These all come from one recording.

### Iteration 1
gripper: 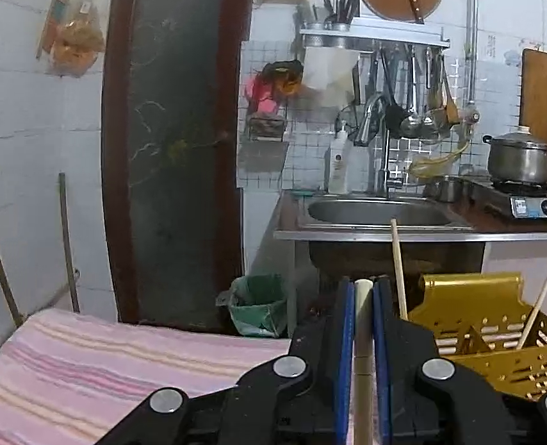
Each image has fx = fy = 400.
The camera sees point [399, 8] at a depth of 1.37m.
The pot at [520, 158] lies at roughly 1.12m from the camera.
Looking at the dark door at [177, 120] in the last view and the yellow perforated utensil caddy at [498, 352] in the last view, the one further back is the dark door.

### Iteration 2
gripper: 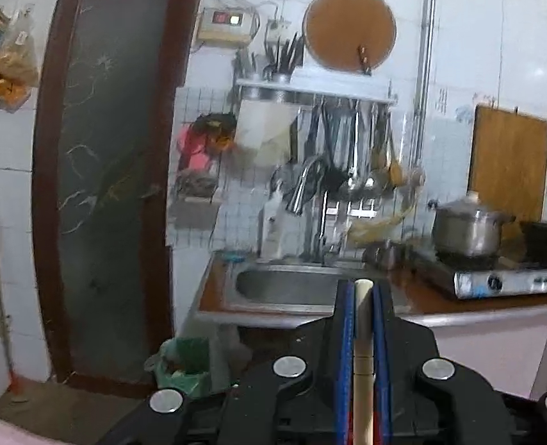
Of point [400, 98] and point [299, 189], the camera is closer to point [299, 189].
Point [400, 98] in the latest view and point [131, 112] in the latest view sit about 1.06m from each other.
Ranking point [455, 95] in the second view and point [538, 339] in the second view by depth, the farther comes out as point [455, 95] in the second view.
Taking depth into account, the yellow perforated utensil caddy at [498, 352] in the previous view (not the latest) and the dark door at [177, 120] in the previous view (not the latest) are 1.54m apart.
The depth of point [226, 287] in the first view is 1.76m.
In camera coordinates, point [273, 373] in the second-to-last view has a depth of 0.08m.
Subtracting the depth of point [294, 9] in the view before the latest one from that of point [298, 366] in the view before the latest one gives -1.33m.
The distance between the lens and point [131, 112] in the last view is 1.42m.
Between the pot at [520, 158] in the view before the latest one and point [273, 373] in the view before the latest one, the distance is 1.35m.
